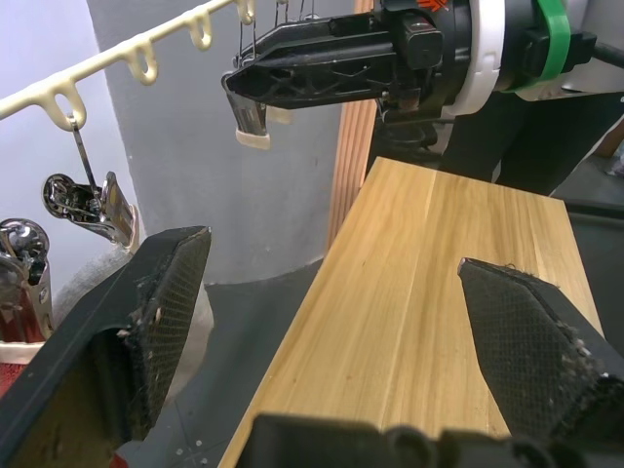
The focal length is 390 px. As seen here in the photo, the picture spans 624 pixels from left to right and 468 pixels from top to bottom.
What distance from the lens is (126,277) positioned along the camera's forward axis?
0.232 feet

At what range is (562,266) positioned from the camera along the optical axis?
391mm

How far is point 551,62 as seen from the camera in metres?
0.152

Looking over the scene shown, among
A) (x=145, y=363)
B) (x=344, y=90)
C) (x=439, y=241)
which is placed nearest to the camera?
(x=145, y=363)

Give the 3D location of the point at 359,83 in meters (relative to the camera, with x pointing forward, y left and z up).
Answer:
(0.150, -0.018, 0.058)

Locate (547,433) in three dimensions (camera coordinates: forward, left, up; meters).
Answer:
(0.069, -0.043, -0.036)

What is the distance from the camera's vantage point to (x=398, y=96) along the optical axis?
6.13 inches

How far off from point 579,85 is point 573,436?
17.9 cm

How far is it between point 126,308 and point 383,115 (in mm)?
138

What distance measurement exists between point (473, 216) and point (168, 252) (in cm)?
44.7

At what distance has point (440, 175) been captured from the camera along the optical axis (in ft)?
1.809

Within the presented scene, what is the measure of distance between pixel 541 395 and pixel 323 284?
323mm

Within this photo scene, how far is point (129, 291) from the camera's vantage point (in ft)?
0.223

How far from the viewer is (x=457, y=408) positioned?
285 millimetres

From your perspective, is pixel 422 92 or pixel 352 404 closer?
pixel 422 92

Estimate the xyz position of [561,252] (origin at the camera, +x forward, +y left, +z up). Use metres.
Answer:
(0.407, -0.267, -0.021)

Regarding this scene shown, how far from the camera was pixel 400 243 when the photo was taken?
43.6 cm

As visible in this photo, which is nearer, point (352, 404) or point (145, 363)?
point (145, 363)

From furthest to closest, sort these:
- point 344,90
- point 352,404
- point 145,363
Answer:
point 352,404 → point 344,90 → point 145,363

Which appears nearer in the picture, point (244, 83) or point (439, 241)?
point (244, 83)

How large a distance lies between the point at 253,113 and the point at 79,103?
0.069 metres

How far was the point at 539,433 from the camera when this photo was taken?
71 millimetres

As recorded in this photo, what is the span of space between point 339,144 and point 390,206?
0.117 metres
